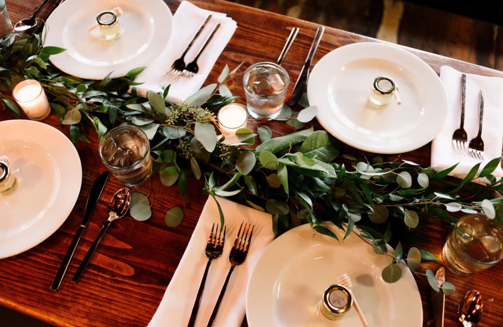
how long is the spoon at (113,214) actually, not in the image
7.1 inches
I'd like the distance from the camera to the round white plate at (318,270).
37.7 inches
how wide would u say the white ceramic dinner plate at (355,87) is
10.2 inches
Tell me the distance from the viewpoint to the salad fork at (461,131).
42.3 inches
